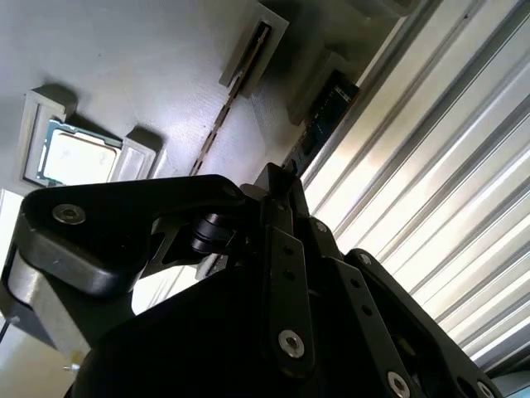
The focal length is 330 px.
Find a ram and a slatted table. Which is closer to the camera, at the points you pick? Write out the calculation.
Ram: pixel (325, 112), depth ≈ 13.8 cm
Slatted table: pixel (431, 166), depth ≈ 19.1 cm
Compare the depths: 13.8 < 19.1
Answer: ram
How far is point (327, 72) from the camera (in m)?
0.140
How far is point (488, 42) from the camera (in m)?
0.158
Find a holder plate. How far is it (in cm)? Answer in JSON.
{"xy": [150, 66], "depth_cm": 15.9}
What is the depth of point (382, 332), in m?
0.075
